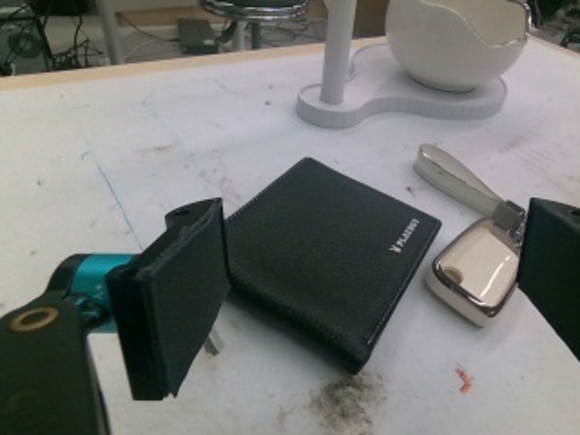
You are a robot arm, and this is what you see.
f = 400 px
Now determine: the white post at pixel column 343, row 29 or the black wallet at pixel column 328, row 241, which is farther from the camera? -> The white post
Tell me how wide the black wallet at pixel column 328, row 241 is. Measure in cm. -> About 9.7cm
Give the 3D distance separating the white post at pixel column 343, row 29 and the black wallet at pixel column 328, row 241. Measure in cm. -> About 17.9cm
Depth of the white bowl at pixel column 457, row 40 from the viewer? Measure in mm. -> About 330mm
